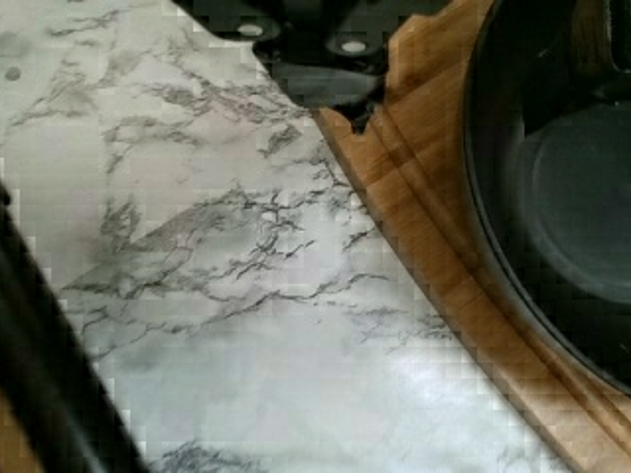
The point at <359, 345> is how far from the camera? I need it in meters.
Close to 0.244 m.
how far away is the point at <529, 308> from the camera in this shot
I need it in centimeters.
I'd estimate 16.4 cm.
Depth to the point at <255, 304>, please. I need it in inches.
The camera is 9.7 in from the point at <255, 304>.
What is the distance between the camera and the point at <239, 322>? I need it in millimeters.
I'd say 245 mm.
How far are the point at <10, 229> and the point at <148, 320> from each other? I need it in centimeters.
8.4 cm
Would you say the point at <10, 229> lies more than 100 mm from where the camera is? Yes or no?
Yes
